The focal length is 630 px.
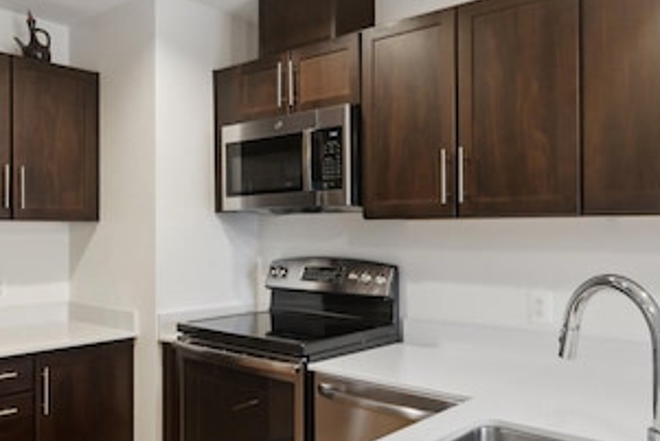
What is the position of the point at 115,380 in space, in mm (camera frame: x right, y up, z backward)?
(-1014, -756, -2901)

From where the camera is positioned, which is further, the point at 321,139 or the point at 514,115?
the point at 321,139

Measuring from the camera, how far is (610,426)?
1531mm

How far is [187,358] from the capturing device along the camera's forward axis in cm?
273

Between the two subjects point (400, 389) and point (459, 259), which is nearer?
point (400, 389)

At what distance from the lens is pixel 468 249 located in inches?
101

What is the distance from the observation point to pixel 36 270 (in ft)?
10.7

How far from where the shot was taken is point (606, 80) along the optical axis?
6.39 feet

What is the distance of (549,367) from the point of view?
223cm

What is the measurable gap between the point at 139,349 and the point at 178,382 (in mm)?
310

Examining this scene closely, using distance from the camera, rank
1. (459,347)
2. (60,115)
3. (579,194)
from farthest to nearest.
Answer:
(60,115), (459,347), (579,194)

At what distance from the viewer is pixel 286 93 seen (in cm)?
278

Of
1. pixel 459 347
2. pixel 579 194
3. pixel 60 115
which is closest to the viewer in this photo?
pixel 579 194

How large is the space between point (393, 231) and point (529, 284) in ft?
2.14

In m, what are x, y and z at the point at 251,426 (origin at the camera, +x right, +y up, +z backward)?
(-0.32, -0.82, -2.46)

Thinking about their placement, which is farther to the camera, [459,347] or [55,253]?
[55,253]

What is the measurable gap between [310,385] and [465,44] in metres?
1.33

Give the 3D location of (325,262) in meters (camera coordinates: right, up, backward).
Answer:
(-0.03, -0.20, -2.96)

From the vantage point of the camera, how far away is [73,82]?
310 centimetres

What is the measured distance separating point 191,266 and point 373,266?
0.90 m

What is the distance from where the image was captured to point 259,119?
113 inches

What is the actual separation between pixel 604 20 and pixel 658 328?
3.94 feet

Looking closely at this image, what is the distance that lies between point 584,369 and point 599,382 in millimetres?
115
